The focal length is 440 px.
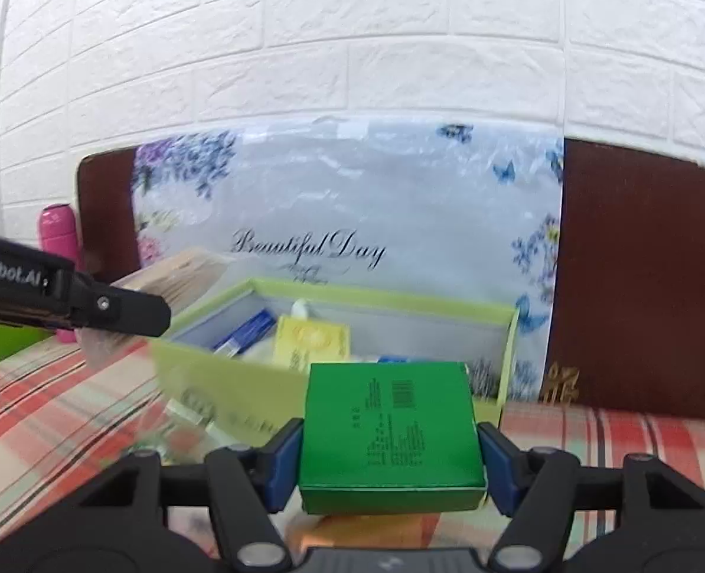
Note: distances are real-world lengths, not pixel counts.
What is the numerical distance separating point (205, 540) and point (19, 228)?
30.58 inches

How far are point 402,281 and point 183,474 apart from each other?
12.86 inches

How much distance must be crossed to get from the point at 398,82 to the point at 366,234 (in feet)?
0.476

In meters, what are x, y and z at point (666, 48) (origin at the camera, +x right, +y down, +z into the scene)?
(0.263, -0.216, 0.266)

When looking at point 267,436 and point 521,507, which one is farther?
point 267,436

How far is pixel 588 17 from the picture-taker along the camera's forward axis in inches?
11.28

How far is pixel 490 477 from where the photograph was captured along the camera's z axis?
4.24 inches

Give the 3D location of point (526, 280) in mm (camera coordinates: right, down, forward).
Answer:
(148, -7, 354)

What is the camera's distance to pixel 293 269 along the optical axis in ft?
1.438

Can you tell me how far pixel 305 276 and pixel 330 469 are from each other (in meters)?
0.326

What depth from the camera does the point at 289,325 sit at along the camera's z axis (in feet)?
1.278

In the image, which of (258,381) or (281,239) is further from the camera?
(281,239)

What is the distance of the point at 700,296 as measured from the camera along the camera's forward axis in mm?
292

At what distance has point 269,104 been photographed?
0.424m

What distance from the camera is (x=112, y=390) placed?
40.4 cm

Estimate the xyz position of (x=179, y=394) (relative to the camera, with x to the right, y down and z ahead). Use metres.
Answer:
(-0.143, 0.085, 0.331)

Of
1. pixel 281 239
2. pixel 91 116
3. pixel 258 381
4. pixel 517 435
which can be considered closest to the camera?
pixel 258 381

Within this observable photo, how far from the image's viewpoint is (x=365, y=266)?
15.97 inches

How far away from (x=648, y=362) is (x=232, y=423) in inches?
14.22

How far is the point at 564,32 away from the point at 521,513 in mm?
383

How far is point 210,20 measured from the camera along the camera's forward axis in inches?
16.50

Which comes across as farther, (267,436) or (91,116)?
(91,116)

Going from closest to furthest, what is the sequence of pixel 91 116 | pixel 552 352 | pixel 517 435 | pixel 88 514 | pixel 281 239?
pixel 88 514 → pixel 517 435 → pixel 552 352 → pixel 281 239 → pixel 91 116
